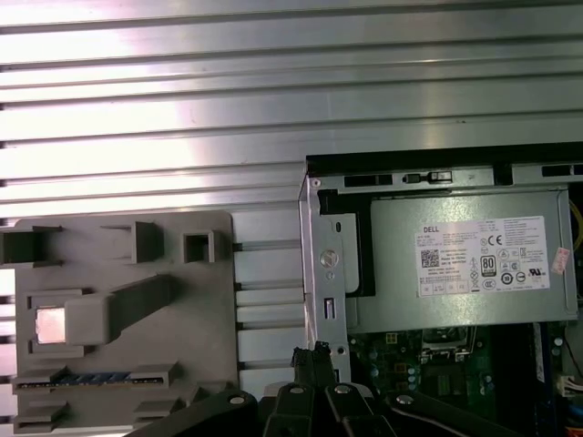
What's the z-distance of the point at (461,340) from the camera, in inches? It's roughly 14in from the lens.
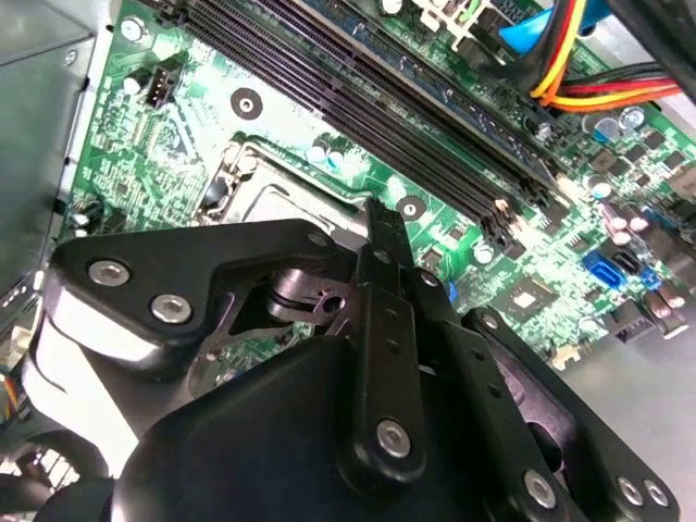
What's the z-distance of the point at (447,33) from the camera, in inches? It's roughly 5in from the lens.
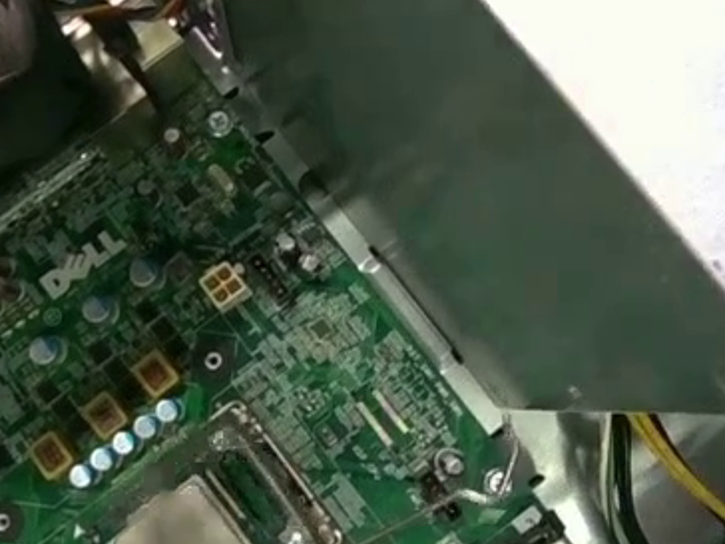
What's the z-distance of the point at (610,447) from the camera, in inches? It's roughly 9in from the lens.
